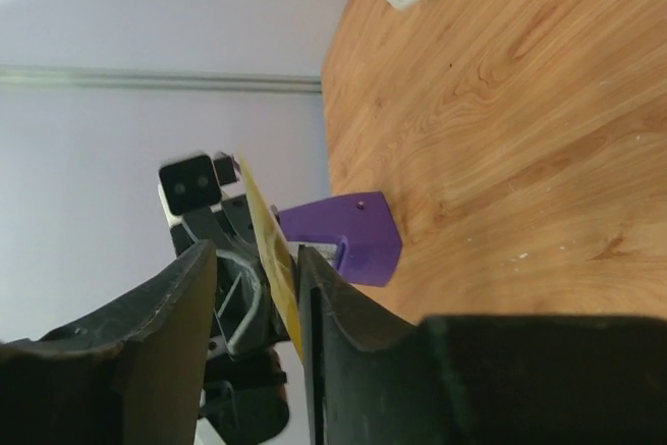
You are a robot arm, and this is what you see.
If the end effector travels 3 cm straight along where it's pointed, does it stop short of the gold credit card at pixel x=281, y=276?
nope
